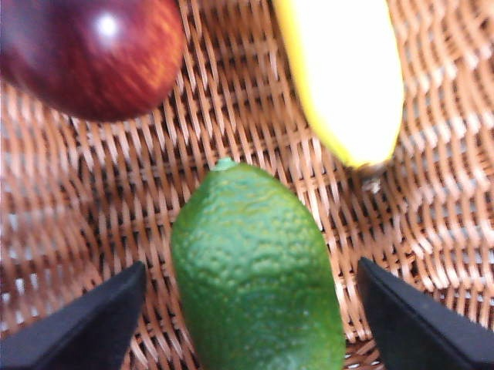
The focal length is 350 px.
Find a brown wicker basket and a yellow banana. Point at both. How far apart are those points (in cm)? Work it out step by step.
Brown wicker basket: pixel (95, 193), depth ≈ 15.4 cm
Yellow banana: pixel (340, 42), depth ≈ 12.4 cm
Offset in the image plane ≈ 11.4 cm
Depth offset = 15.4 - 12.4 = 3.0 cm
Distance = √(offset in the image plane² + depth offset²) = √(11.4² + 3.0²) = 11.8 cm
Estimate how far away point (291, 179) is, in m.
0.159
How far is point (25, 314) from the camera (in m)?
0.123
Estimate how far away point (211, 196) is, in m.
0.113
